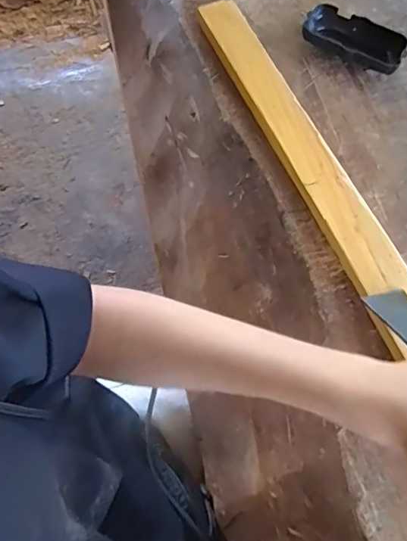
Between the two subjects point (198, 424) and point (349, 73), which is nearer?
point (349, 73)

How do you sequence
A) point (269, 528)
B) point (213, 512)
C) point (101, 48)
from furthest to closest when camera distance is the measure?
point (101, 48) → point (213, 512) → point (269, 528)

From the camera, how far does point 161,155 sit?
557mm

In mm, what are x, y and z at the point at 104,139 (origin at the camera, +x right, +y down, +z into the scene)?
(-266, -355, 1270)

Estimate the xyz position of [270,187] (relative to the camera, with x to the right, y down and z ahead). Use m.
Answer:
(0.064, -0.079, 0.446)

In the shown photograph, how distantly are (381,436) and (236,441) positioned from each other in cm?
22.2

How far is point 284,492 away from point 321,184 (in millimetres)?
253

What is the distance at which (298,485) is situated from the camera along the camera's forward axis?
404mm

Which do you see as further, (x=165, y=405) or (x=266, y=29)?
(x=165, y=405)

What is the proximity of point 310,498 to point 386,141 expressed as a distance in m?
0.319

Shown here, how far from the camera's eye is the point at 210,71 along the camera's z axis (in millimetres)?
485

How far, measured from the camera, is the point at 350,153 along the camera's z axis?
0.457m

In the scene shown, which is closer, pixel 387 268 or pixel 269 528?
pixel 387 268

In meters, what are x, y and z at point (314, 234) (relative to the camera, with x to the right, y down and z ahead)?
(0.099, -0.033, 0.431)

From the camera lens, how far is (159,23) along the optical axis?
21.10 inches

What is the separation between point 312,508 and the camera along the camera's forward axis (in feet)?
1.283

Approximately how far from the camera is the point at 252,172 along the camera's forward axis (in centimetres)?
45.5

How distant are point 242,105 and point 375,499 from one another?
34.4 cm

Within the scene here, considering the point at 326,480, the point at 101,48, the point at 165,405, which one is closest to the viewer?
the point at 326,480

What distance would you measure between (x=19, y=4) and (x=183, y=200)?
1.335 m

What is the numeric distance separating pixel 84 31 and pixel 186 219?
3.836 feet

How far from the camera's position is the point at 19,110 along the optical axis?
1.301 metres

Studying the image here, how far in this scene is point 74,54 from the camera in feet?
4.608
